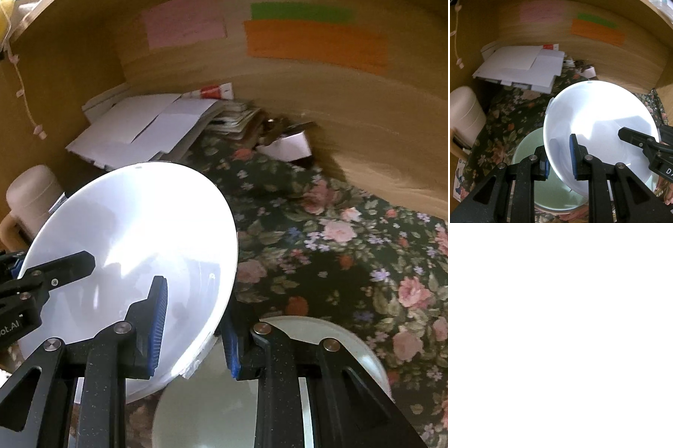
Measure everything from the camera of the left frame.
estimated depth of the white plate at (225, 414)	15 centimeters
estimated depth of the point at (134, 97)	33 centimeters
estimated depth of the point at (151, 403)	15 centimeters
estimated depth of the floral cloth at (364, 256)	26 centimeters
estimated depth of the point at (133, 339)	7 centimeters
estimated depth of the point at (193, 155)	28 centimeters
